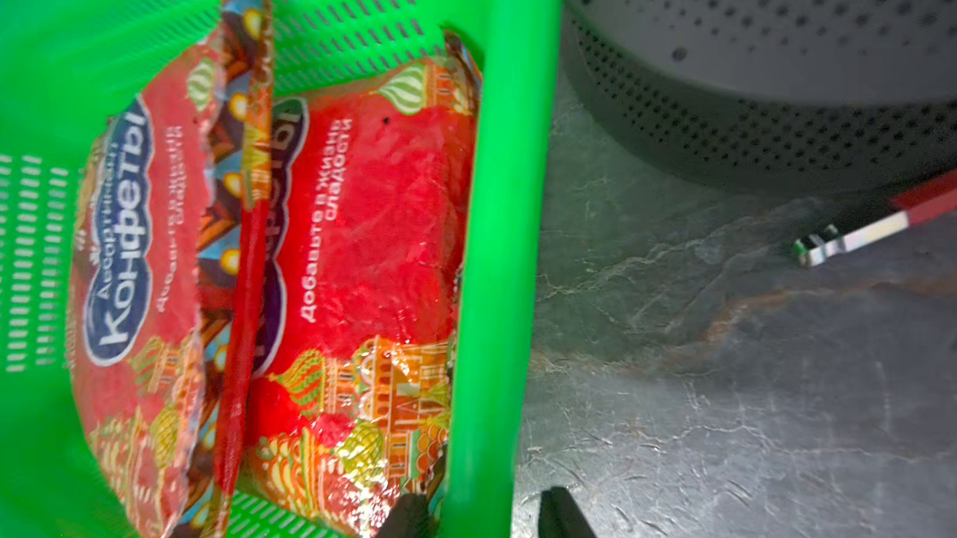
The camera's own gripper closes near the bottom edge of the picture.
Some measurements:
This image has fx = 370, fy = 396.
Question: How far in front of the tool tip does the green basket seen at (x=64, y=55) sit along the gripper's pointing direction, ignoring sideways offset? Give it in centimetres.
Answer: Approx. 19.0 centimetres.

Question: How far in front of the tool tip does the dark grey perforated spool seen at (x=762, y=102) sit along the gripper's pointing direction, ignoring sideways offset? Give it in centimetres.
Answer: Approx. 3.6 centimetres.

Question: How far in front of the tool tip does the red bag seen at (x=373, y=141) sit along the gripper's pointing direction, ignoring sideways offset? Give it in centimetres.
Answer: Approx. 10.1 centimetres.

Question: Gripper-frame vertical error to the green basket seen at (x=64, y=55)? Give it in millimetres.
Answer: 119 millimetres up.

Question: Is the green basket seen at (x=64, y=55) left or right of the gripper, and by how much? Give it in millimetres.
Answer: 249 millimetres left.

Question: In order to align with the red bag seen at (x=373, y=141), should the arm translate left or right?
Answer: Left.

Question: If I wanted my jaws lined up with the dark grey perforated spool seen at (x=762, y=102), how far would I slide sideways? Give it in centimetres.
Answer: 6.5 centimetres right.

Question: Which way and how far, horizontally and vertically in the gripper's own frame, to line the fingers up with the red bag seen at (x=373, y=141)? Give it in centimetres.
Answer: 4.7 centimetres left / 8.0 centimetres up.

